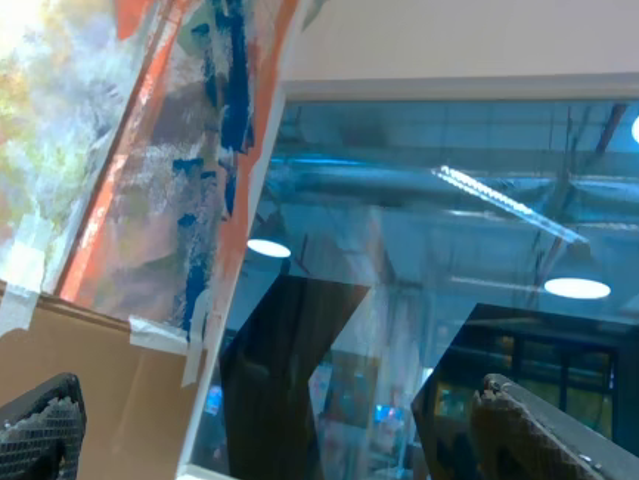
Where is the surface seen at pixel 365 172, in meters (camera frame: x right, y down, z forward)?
(0.101, -0.155, 1.103)

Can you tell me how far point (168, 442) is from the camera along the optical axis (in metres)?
0.881

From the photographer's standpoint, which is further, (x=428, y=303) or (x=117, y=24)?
(x=428, y=303)

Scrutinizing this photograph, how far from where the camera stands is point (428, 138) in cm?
109.9

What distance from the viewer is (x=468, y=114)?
109.8 cm

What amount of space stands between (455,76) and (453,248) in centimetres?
39.2

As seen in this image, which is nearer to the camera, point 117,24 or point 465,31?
point 117,24

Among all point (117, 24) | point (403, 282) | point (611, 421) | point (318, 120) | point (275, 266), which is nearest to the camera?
point (117, 24)

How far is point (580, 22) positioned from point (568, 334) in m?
0.644

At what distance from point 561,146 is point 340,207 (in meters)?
0.467

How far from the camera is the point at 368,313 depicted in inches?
38.77

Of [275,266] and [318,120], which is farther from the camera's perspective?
[318,120]

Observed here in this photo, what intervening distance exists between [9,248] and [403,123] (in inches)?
33.98

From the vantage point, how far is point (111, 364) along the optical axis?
0.716 m

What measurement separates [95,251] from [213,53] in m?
0.464

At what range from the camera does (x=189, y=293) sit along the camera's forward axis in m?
0.910

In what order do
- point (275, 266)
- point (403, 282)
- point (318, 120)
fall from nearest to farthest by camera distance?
point (403, 282) → point (275, 266) → point (318, 120)

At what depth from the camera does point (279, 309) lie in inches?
40.85

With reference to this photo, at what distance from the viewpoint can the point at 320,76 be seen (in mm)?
1187

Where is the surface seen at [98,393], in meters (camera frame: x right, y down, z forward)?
(-0.333, 0.231, 0.694)

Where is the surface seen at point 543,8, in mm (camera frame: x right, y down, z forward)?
(480, -500, 1065)

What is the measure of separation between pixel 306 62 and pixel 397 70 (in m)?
0.236

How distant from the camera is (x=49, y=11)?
0.559 meters
